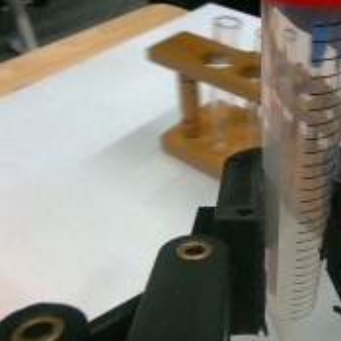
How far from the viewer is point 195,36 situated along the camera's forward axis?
285mm

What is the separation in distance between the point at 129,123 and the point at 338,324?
229mm

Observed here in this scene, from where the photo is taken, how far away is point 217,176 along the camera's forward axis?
0.976ft

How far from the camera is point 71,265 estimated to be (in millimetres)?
264

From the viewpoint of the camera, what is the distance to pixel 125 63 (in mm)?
443

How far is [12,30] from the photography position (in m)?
2.014

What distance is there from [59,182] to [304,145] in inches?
10.41

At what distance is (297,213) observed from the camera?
82mm

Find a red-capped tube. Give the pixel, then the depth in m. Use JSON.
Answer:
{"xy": [308, 131], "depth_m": 0.072}

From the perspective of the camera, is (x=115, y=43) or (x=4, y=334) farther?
(x=115, y=43)

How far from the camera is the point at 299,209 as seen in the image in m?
0.082

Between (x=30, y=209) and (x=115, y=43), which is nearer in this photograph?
(x=30, y=209)

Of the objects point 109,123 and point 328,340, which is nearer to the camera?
point 328,340

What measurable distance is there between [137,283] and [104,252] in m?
0.032

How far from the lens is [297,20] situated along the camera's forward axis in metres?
0.061

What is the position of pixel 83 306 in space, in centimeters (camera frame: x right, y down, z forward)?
(-4.5, 7.4, 24.2)

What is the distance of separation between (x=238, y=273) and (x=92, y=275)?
0.193 metres

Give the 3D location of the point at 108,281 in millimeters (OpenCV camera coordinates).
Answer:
(-34, 63, 251)
